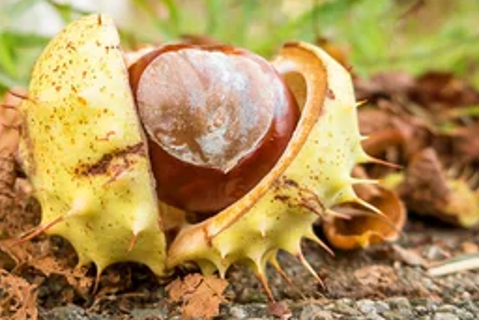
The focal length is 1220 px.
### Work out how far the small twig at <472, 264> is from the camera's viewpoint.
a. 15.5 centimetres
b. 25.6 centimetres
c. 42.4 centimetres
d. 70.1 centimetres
b. 25.6 centimetres

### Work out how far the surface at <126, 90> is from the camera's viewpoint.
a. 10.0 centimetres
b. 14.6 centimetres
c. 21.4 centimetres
c. 21.4 centimetres

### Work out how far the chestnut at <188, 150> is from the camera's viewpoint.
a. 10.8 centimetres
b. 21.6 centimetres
b. 21.6 centimetres

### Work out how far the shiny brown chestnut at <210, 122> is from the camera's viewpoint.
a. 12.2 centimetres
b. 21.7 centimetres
b. 21.7 centimetres

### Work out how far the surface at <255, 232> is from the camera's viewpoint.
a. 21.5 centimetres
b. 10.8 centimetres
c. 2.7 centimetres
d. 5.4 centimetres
a. 21.5 centimetres

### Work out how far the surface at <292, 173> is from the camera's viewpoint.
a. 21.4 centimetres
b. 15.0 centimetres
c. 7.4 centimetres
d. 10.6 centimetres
a. 21.4 centimetres

